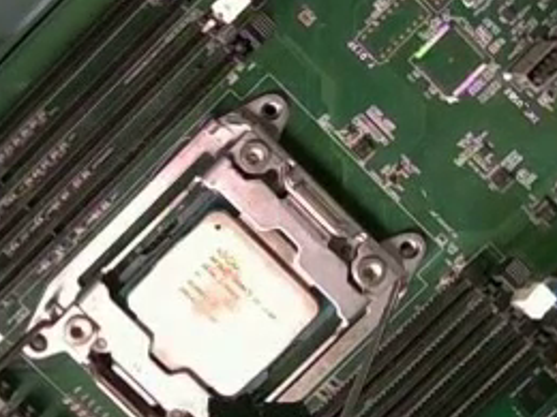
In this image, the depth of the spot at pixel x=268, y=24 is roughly 0.223 meters.
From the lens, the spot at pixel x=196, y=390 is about 0.245 meters away.
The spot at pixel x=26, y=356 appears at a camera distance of 0.246 meters.
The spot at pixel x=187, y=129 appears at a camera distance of 0.236 meters.
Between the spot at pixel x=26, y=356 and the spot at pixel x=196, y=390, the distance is 0.050 meters.
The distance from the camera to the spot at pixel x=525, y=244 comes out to 0.253 meters.
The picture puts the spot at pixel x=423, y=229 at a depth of 0.250 meters.
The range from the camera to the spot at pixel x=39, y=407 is 0.250 meters.
